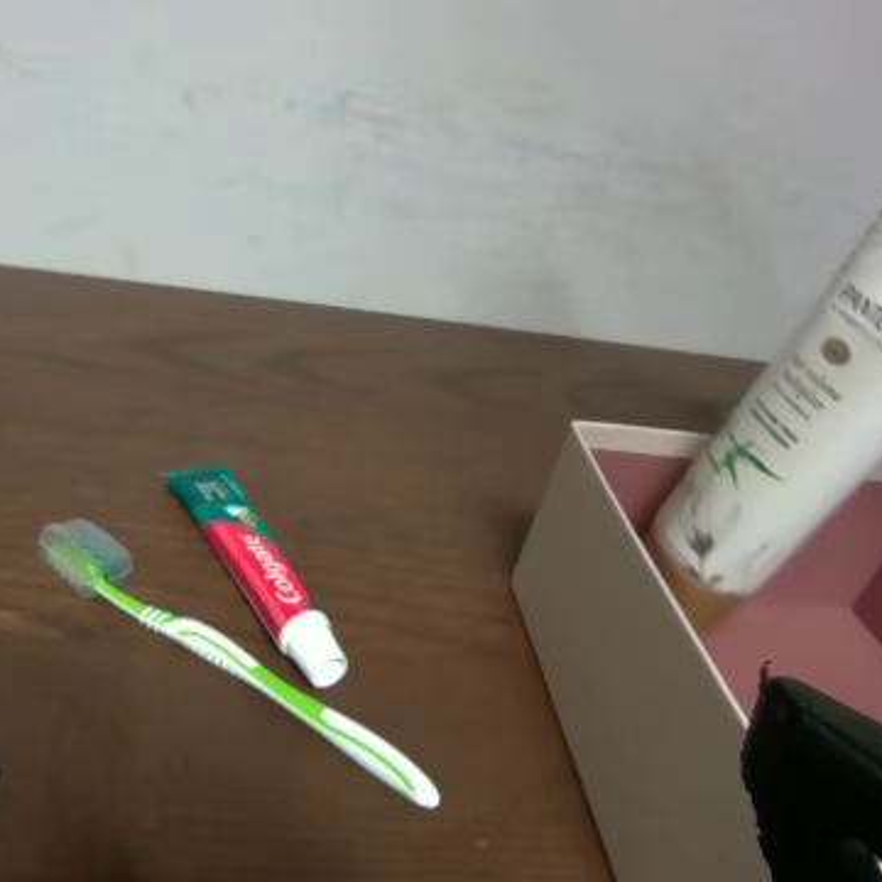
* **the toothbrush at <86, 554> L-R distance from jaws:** left: 10.8cm
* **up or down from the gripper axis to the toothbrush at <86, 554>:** down
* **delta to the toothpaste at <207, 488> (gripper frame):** left: 6.8cm, down: 11.3cm, forward: 25.7cm
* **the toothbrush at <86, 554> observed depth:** 32.5cm
